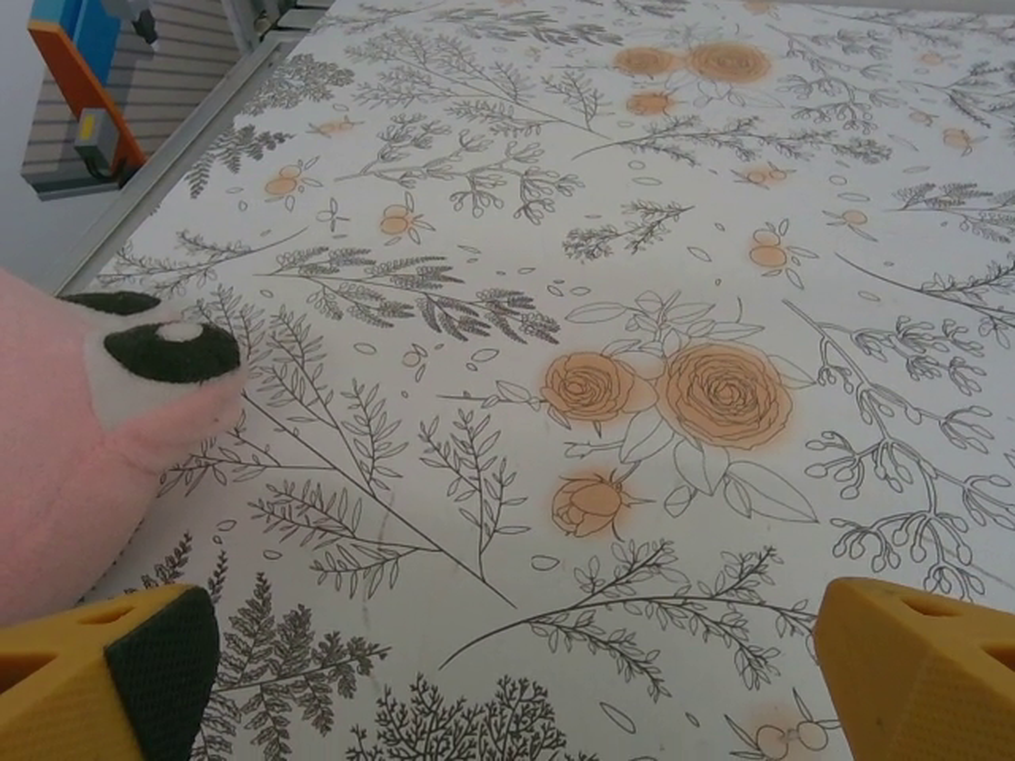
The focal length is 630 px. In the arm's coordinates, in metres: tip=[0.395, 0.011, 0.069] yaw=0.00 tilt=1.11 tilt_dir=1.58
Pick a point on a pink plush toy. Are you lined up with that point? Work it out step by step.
Pink plush toy: pixel (72, 478)
Spot straight below the gripper: (520, 700)
Offset right in the picture: about -0.085 m
Offset up in the picture: about 0.029 m
Picture right, in the arm's axes = (cos(yaw), sin(yaw)) = (cos(0.00), sin(0.00)) = (1.000, 0.000)
Picture up, in the arm's axes = (-sin(yaw), cos(yaw)) = (0.000, 1.000)
Move = offset right * picture right + offset up * picture up = -0.085 * (1.000, 0.000) + 0.029 * (0.000, 1.000) = (-0.085, 0.029) m
Target = tip + move = (0.395, 0.011) + (-0.085, 0.029) = (0.310, 0.040) m
Distance to move = sqrt((-0.085)^2 + 0.029^2) = 0.090 m
Lined up (within 0.02 m)? 0.090 >= 0.02, so no
